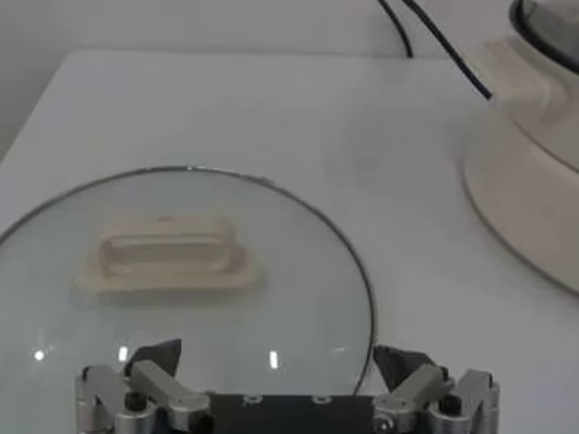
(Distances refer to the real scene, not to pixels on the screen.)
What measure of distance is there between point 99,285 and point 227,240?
86mm

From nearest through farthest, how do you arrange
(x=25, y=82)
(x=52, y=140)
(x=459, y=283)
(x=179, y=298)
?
(x=179, y=298), (x=459, y=283), (x=52, y=140), (x=25, y=82)

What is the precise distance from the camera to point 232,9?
0.612 m

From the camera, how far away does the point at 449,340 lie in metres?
0.337

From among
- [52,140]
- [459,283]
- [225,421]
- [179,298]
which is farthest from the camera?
[52,140]

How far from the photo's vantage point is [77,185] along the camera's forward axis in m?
0.416

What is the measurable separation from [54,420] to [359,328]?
19.8cm

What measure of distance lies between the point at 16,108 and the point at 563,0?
65.4 cm

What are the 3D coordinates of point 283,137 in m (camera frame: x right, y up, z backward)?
(-0.007, 0.083, -0.508)

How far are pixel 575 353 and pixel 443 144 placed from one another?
25.7cm

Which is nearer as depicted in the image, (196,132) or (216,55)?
(196,132)

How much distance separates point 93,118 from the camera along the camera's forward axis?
0.498 m

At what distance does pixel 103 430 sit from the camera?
0.152 meters

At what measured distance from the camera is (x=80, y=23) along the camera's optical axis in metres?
0.596

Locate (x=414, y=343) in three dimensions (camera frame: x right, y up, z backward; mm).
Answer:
(85, -87, -331)

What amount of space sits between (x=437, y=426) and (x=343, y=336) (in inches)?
6.89

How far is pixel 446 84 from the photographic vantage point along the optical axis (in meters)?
0.639

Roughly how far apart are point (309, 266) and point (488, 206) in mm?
169

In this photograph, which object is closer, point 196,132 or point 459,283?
point 459,283

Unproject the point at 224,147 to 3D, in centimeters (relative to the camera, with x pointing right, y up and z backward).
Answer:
(-6.7, 7.0, -48.3)

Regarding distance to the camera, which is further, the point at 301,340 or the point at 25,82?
the point at 25,82

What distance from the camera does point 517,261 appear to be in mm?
403

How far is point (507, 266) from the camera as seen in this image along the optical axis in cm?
39.7
